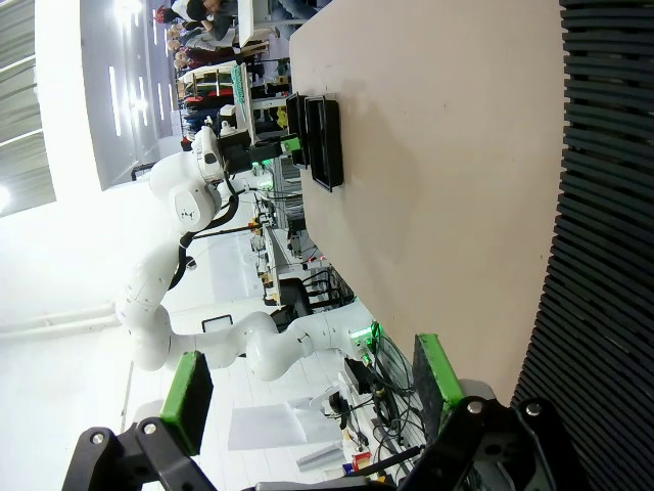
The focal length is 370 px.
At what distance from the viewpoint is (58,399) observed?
116.75 inches

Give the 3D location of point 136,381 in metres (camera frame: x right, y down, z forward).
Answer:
(-2.092, 1.388, 3.513)

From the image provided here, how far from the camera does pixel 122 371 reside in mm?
3512

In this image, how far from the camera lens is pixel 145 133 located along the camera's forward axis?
19.217ft

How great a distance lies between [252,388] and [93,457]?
3594 millimetres

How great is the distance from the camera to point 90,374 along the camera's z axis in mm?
3388

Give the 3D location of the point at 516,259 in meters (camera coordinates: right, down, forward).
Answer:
(0.169, 0.005, 0.303)

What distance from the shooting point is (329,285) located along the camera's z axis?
3.83 meters

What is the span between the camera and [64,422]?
2.75 m

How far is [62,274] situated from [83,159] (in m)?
1.45

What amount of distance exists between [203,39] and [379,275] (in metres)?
4.82

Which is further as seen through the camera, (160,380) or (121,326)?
(121,326)

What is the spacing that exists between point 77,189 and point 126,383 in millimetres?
2202

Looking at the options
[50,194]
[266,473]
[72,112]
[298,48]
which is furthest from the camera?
[50,194]

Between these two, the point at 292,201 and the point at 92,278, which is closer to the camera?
the point at 292,201

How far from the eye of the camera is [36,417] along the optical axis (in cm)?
267.3

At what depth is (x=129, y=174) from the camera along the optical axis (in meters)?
4.45
